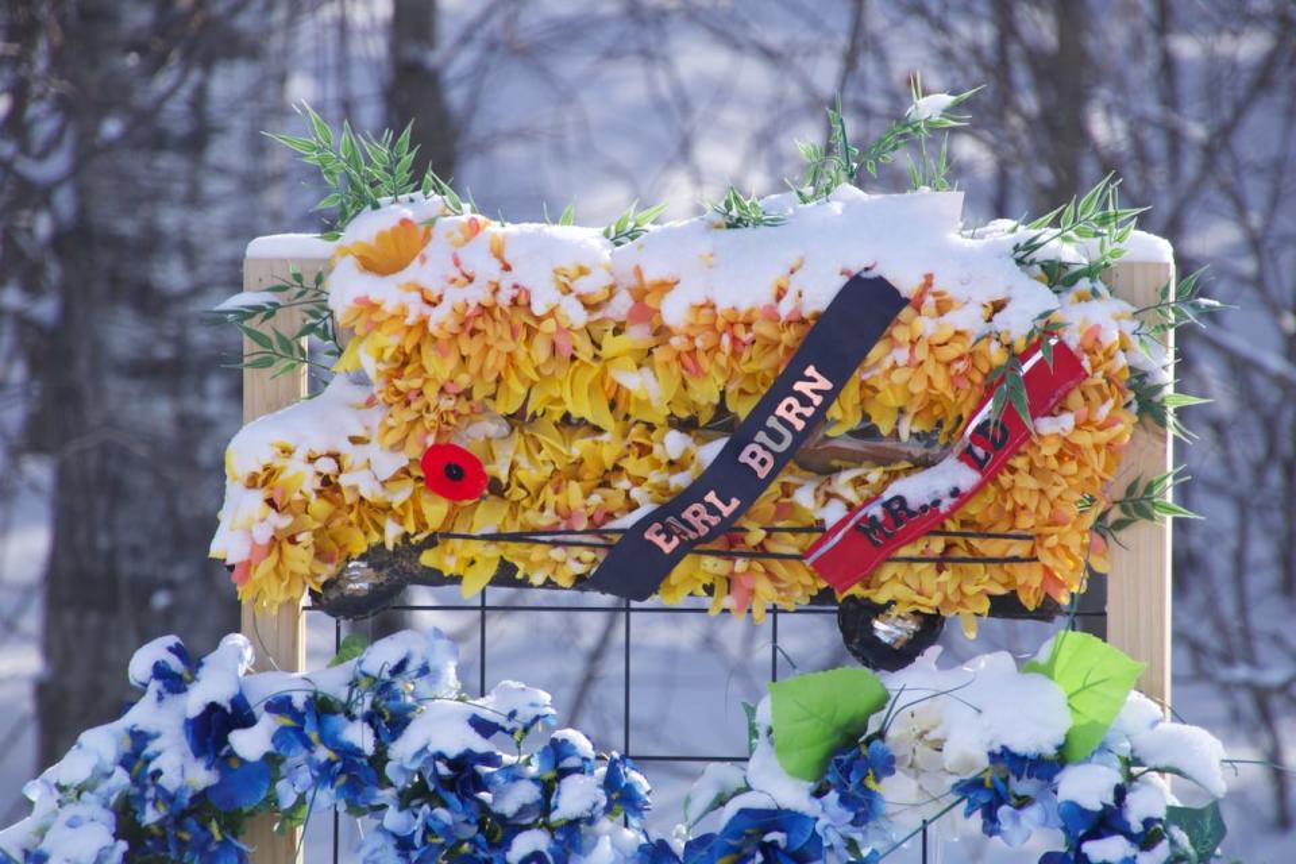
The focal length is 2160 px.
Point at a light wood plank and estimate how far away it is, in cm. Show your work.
Pixel: (1144, 537)
Edges: (1140, 262), (1144, 691)
Size in the image = sqrt((1144 - 1140)**2 + (691 - 262)**2) = 429 px
Real size ~ 27.3 cm
Depth = focal length * real size / size in the image = 2160 * 27.3 / 429 = 137.5 cm
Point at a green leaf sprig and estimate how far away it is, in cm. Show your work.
Pixel: (363, 168)
Edges: (266, 132), (474, 205)
Size in the image = sqrt((474 - 266)**2 + (205 - 132)**2) = 220 px
Real size ~ 14.2 cm
Depth = focal length * real size / size in the image = 2160 * 14.2 / 220 = 139.4 cm
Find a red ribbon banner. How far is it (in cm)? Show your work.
Pixel: (944, 478)
Edges: (825, 578), (1079, 359)
Size in the image = sqrt((1079 - 825)**2 + (578 - 359)**2) = 335 px
Real size ~ 20.6 cm
Depth = focal length * real size / size in the image = 2160 * 20.6 / 335 = 132.8 cm
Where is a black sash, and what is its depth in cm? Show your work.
Pixel: (753, 443)
Edges: (618, 594), (894, 289)
Size in the image = sqrt((894 - 618)**2 + (594 - 289)**2) = 411 px
Real size ~ 25.2 cm
Depth = focal length * real size / size in the image = 2160 * 25.2 / 411 = 132.4 cm
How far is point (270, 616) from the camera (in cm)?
142.6
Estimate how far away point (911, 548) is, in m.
1.354
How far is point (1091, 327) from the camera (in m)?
1.311
